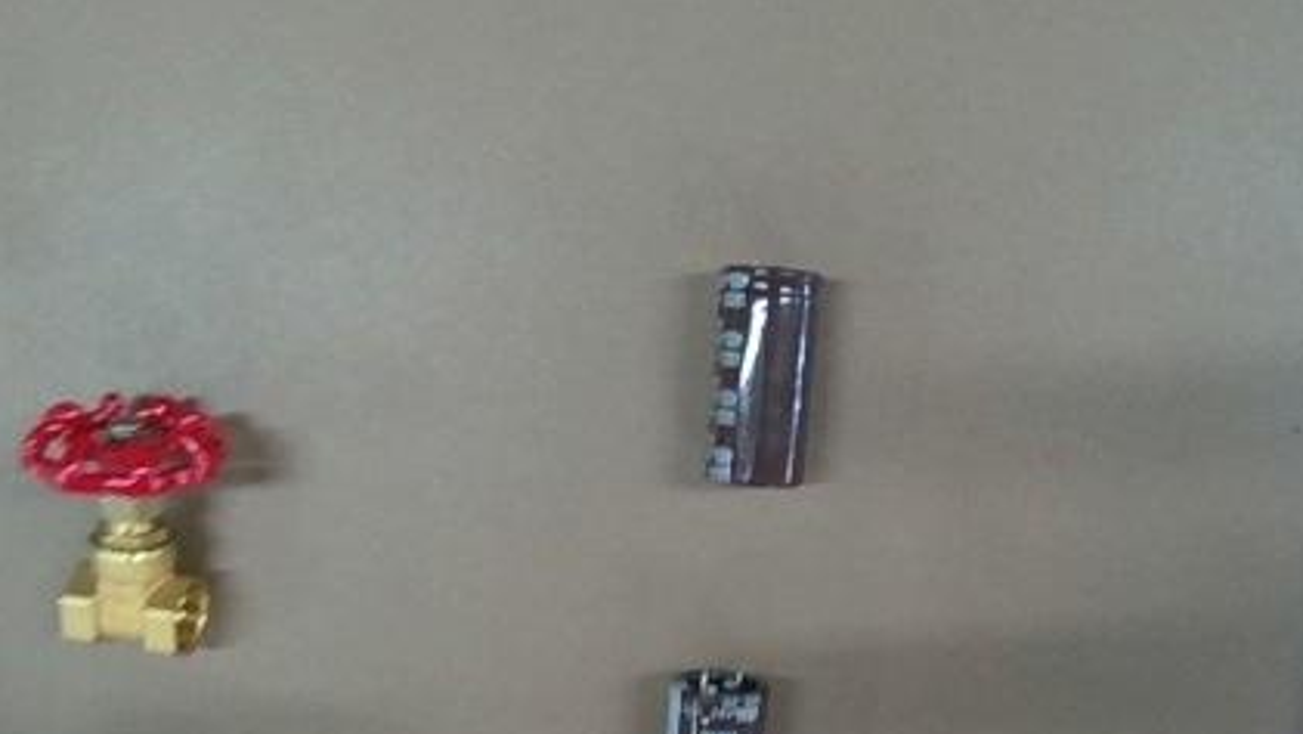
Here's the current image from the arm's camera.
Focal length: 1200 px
From the camera's view, which of left or right makes the statement 'the dark cylindrical capacitor at column 769, row 308 lies to the ___ of the red valve at column 150, row 447' true? Answer: right
Starting your eye at the red valve at column 150, row 447 in the image and moving it to the dark cylindrical capacitor at column 769, row 308, does your gaze move left or right? Answer: right
Measuring distance in pixels from the image's bottom edge, which of the dark cylindrical capacitor at column 769, row 308 or the red valve at column 150, row 447 is closer? Answer: the red valve
